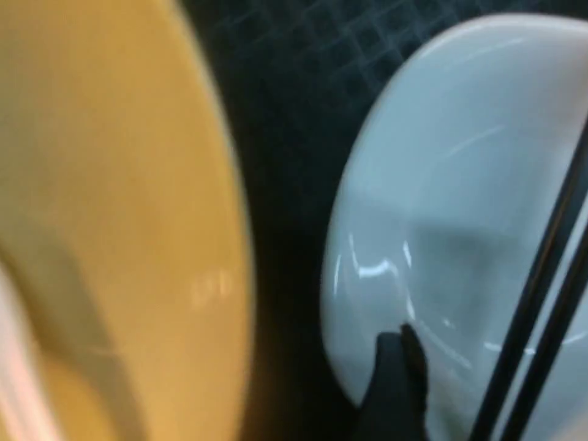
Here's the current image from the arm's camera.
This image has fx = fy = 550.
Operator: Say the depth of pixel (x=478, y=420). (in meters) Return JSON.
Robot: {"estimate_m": 0.172}
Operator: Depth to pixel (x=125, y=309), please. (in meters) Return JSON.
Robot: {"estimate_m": 0.200}
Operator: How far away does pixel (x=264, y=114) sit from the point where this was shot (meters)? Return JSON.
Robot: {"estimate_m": 0.195}
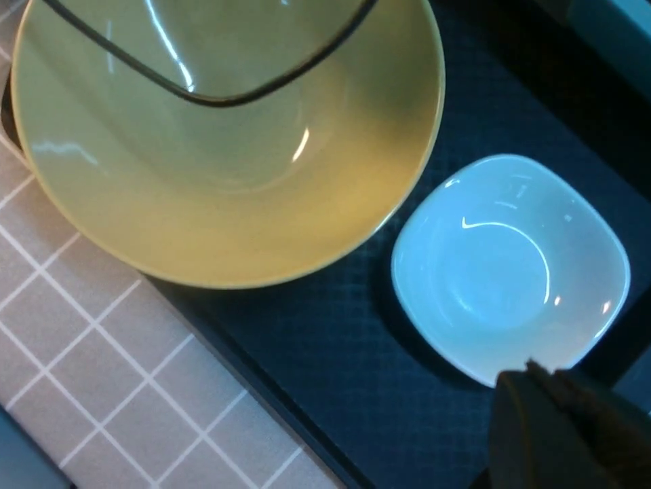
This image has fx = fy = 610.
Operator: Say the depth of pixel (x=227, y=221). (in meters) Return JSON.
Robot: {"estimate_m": 0.369}
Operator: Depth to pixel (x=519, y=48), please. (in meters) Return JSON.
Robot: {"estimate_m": 0.422}
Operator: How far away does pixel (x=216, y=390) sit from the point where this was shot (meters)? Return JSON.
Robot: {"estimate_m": 0.380}
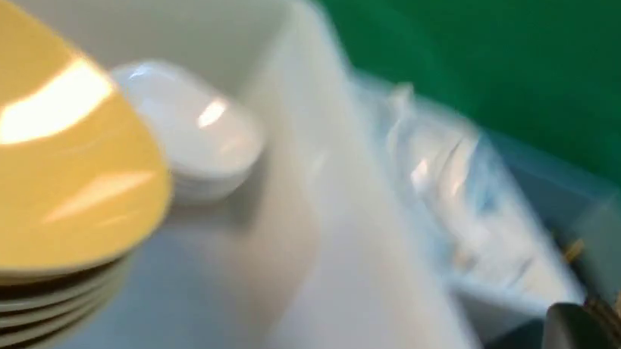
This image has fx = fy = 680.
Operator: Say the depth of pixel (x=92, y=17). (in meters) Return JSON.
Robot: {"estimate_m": 0.617}
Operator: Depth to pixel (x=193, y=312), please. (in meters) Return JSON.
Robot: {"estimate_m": 0.457}
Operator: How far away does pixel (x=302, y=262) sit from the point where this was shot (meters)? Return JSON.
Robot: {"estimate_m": 0.433}
